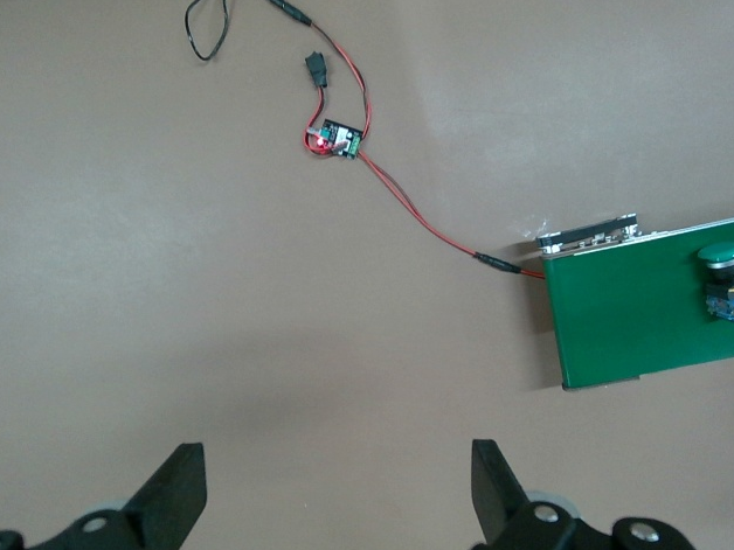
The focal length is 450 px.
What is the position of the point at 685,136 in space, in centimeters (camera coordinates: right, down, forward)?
(38.0, -16.6, 53.6)

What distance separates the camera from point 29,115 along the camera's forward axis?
1.852 feet

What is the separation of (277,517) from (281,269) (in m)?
0.34

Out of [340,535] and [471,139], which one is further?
[340,535]

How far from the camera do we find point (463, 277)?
22.25 inches

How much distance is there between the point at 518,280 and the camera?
56.3 cm

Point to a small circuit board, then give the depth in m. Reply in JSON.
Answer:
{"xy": [339, 140], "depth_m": 0.544}

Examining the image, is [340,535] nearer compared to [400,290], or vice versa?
[400,290]

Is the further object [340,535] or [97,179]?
[340,535]

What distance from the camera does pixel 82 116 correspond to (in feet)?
1.85

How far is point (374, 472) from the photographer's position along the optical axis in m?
0.60

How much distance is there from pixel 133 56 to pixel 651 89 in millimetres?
623

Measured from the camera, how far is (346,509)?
0.60 m

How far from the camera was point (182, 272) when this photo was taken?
57.9cm

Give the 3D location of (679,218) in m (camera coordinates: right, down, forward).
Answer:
(0.381, -0.068, 0.546)

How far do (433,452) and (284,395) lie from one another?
20.9 centimetres

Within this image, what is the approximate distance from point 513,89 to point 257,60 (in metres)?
0.31

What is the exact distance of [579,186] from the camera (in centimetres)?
54.8
